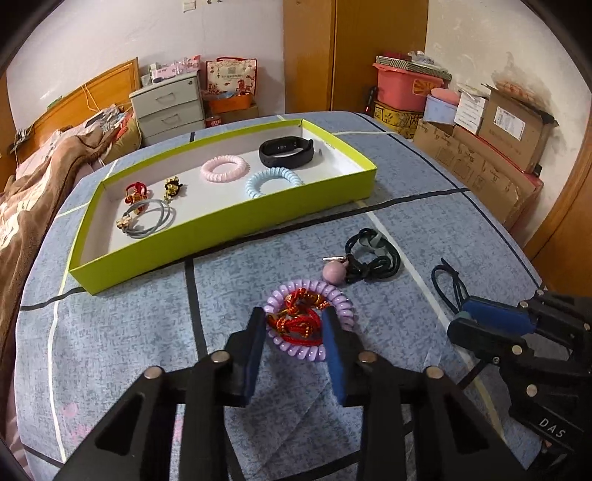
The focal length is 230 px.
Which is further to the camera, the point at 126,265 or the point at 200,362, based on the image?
the point at 126,265

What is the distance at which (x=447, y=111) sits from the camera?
2.047ft

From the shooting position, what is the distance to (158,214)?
0.193 meters

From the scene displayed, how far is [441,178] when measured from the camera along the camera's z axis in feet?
0.789

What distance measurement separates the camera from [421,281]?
149 millimetres

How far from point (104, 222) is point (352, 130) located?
0.371 m

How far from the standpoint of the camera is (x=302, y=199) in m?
0.172

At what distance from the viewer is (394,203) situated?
0.203 meters

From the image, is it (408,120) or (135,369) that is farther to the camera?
(408,120)

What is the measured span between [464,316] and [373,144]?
27.1cm

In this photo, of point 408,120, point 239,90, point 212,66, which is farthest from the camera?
point 239,90

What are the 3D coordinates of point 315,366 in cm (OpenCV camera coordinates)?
(1.2, 6.2, 11.5)

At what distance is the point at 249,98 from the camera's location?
127.0 centimetres

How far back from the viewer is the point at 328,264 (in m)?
0.146

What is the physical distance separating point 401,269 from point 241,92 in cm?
161.1

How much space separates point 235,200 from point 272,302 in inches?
4.34

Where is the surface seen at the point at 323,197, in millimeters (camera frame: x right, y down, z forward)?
(25, -47, 180)

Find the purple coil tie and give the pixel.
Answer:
(342, 305)

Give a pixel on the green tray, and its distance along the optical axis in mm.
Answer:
(222, 226), 155 mm
